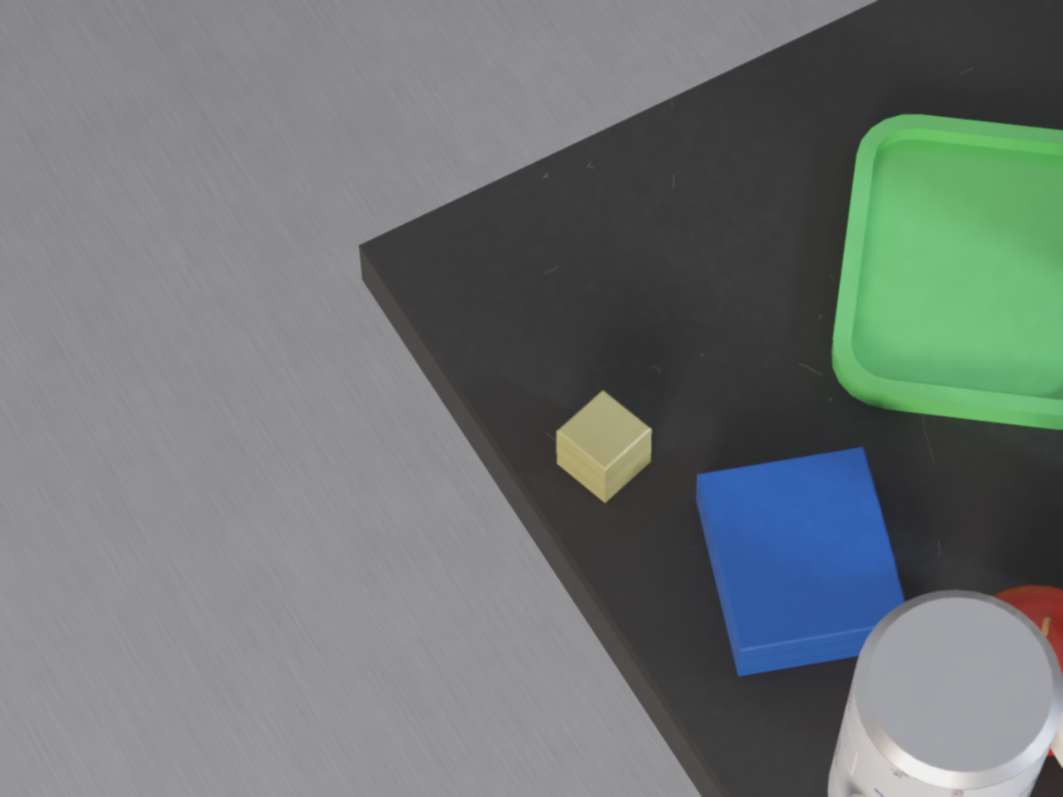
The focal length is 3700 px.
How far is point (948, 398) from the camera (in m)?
1.485
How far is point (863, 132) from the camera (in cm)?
156.8
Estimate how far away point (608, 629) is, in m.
1.452
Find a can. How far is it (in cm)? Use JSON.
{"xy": [949, 702], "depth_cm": 115.9}
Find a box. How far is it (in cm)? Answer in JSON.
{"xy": [798, 558], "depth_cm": 143.4}
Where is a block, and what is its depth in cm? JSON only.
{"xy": [603, 445], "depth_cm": 145.7}
